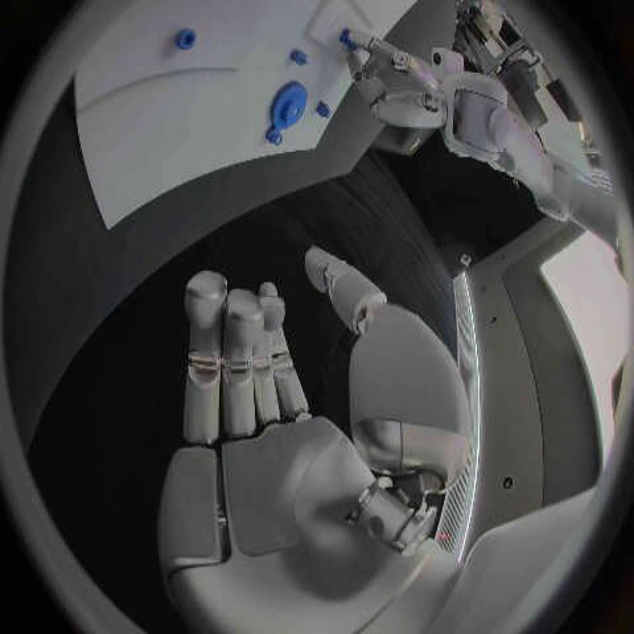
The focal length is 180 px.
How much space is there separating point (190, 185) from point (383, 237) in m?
1.419

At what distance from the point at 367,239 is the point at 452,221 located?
8.133 feet

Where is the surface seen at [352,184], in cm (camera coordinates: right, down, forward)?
(33.9, -88.2, 130.9)

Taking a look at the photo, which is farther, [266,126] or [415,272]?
[415,272]

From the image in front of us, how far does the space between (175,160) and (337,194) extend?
1177 mm

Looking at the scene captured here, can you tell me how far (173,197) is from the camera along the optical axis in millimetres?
159

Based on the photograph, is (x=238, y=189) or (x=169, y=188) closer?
(x=169, y=188)

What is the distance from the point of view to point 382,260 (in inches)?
46.56

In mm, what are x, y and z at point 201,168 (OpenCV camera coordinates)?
(-132, -142, 161)

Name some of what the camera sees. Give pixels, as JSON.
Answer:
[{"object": "tabletop", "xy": [119, 318]}]

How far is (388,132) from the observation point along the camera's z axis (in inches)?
35.57

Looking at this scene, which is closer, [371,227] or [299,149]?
[299,149]

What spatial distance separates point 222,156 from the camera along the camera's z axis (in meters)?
0.174

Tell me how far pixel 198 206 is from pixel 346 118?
1.185 ft

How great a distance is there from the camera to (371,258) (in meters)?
1.103

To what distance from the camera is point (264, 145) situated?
0.216 metres

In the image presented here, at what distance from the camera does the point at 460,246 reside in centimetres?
240.7

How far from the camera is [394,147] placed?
1000mm
